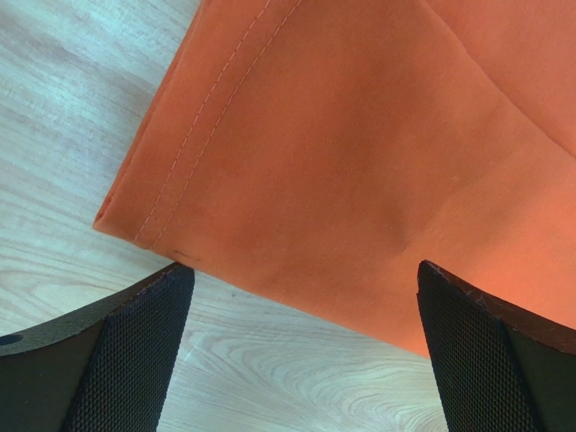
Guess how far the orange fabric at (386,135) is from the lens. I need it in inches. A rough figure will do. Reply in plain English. The distance between the lens and the orange fabric at (386,135) is 6 in.
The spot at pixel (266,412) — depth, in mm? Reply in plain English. The estimated depth of the spot at pixel (266,412) from the camera is 198 mm.
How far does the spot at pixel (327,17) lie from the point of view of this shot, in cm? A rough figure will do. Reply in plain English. Looking through the camera, the spot at pixel (327,17) is about 12 cm away.
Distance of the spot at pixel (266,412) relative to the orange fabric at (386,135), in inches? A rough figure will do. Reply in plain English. The spot at pixel (266,412) lies at a distance from the orange fabric at (386,135) of about 6 in.
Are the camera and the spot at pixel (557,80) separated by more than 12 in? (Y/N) N
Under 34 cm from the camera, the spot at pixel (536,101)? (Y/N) Y
